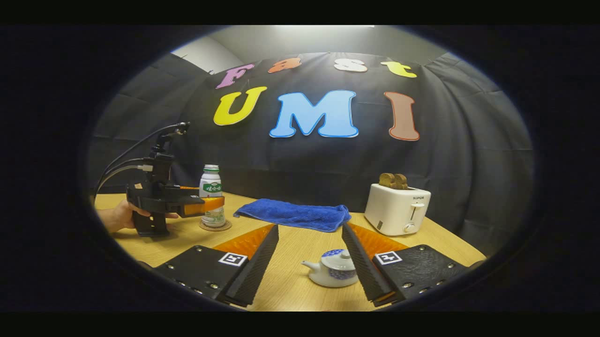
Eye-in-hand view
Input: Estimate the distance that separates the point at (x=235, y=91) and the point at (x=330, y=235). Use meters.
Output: 0.977 m
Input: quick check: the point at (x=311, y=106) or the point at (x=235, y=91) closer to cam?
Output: the point at (x=311, y=106)
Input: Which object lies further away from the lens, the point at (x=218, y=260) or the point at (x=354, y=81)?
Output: the point at (x=354, y=81)
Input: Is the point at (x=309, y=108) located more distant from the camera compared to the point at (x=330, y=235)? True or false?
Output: true
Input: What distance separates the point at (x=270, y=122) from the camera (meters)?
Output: 0.560 m
